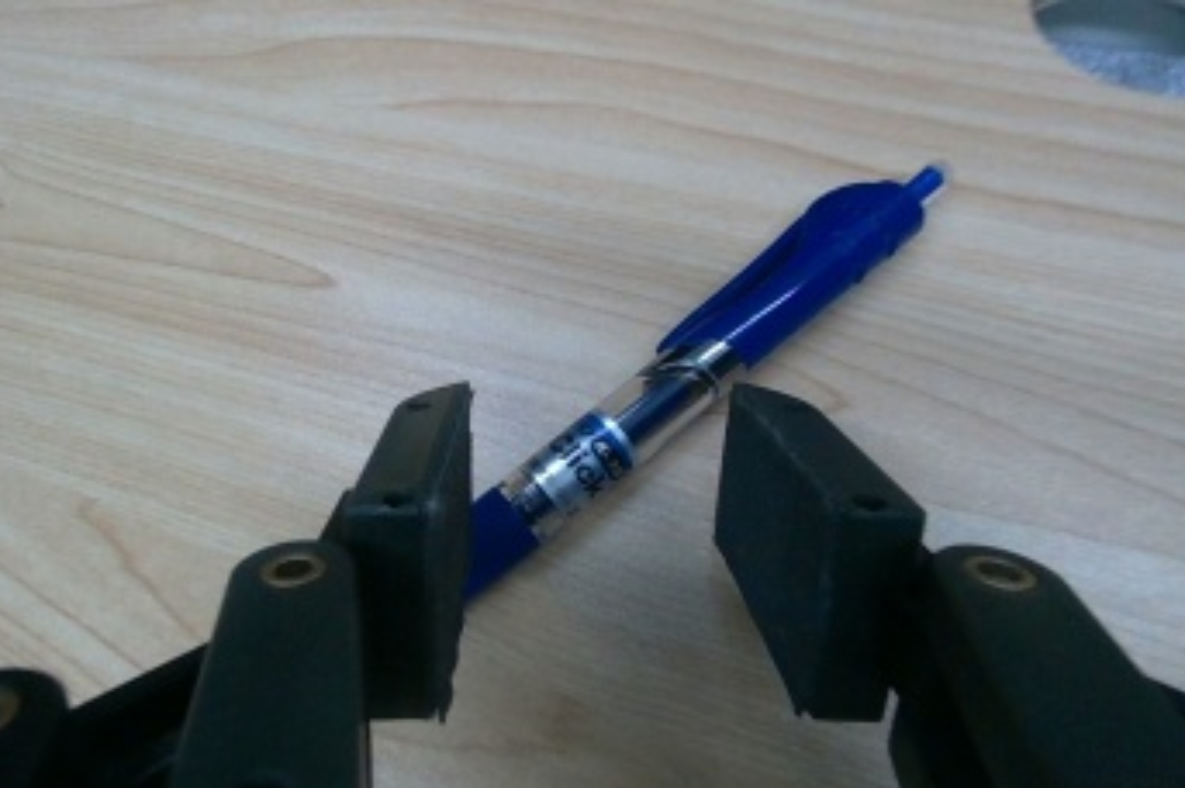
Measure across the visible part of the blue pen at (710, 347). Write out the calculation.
Actual size ≈ 10.0 cm
Edges: (475, 545), (923, 170)
Size in pixels = √((923 - 475)² + (545 - 170)²) = 584 px
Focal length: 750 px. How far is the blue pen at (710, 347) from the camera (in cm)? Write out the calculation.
Distance from the camera = focal length · actual size / size in pixels = 750 · 10.0 / 584 = 12.8 cm
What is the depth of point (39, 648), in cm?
12.9
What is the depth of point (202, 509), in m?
0.135
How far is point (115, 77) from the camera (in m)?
0.190
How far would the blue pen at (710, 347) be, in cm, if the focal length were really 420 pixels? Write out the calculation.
Distance from the camera = focal length · actual size / size in pixels = 420 · 10.0 / 584 = 7.2 cm
